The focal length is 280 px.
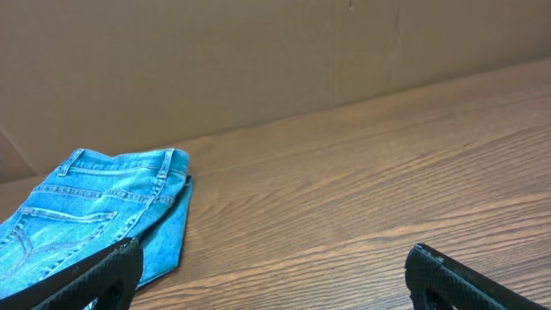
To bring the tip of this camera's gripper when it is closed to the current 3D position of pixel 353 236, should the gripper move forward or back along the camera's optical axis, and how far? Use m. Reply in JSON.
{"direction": "forward", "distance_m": 0.214}

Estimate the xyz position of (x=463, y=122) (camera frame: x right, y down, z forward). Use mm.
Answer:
(321, -57, 477)

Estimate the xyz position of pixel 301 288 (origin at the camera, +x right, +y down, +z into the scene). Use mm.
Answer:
(24, 127, 266)

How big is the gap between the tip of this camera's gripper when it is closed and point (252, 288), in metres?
0.206

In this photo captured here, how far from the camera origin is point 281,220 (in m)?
0.350

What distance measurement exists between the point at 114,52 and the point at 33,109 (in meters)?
0.206

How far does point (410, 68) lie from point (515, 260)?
1.563ft

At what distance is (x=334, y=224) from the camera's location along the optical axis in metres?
0.330

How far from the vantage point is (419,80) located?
25.36 inches

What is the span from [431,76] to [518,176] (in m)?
0.370

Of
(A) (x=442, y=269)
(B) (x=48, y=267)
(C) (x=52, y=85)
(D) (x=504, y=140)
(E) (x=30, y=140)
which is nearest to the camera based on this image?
(A) (x=442, y=269)

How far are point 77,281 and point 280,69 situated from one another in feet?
1.787

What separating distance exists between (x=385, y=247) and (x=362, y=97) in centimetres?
42.5

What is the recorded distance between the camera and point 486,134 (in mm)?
433

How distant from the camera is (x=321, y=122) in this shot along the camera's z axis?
576 mm

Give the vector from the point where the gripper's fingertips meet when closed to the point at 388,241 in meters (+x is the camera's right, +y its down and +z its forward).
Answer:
(0.119, 0.057, 0.199)

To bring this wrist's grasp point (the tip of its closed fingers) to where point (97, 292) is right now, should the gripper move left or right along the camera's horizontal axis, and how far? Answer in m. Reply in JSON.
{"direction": "left", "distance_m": 0.046}

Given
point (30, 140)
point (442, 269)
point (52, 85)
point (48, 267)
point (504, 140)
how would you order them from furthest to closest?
point (30, 140), point (52, 85), point (504, 140), point (48, 267), point (442, 269)

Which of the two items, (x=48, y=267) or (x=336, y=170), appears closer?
(x=48, y=267)

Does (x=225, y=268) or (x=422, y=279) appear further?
(x=225, y=268)

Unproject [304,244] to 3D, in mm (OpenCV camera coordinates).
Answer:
(31, 99, 312)

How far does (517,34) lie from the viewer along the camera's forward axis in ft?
2.057

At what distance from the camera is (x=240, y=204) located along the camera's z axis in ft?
1.289

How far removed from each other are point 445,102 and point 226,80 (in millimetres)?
441

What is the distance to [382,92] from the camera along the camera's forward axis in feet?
2.103

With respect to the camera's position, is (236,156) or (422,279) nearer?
(422,279)

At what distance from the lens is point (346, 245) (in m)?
0.299
